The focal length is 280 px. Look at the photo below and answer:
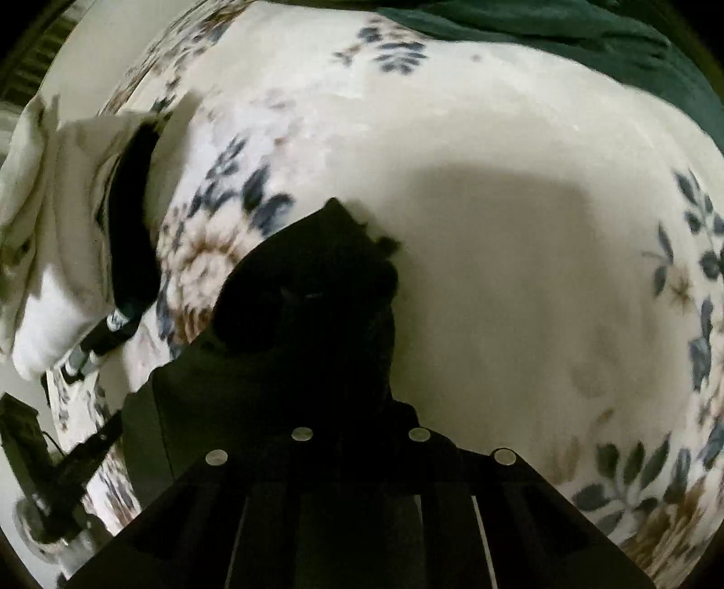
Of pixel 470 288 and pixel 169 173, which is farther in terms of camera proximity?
pixel 169 173

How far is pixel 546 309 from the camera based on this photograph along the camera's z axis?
0.341 feet

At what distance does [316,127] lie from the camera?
141mm

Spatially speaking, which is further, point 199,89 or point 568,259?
point 199,89

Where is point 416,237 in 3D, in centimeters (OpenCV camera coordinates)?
(2.4, -3.1, 12.3)

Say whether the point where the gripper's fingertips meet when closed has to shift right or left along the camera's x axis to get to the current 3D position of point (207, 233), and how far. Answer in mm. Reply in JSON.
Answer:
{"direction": "left", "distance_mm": 104}

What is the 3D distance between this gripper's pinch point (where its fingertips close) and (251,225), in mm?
109

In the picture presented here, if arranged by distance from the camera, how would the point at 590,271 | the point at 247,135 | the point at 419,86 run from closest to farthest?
the point at 590,271 < the point at 419,86 < the point at 247,135

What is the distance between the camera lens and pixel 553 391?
0.100 m

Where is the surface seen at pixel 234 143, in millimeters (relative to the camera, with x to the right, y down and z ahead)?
(-90, -115, 162)

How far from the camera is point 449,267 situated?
0.388 feet

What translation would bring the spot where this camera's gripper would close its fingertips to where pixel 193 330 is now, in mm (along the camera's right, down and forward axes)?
(-113, -22, 37)

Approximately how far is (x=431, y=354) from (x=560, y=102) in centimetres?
16.1

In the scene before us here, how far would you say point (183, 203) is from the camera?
7.06 inches

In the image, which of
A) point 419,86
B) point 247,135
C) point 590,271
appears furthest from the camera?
point 247,135

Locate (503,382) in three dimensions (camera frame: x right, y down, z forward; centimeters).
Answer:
(5.9, 3.1, 10.8)

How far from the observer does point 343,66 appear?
13.7 centimetres

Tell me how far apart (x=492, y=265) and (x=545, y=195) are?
0.147ft

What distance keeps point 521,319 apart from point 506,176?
6.5cm

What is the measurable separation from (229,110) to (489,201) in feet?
0.669

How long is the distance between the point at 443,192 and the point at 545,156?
0.059 m

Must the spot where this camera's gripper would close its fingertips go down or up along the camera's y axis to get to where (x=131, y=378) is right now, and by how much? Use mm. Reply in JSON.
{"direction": "down", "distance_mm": 29}

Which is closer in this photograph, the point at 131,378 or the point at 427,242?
the point at 427,242

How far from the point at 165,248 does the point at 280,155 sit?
0.397 feet

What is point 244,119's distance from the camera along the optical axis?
161mm

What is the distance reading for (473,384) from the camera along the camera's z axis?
0.112 m

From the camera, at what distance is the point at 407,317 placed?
12.3cm
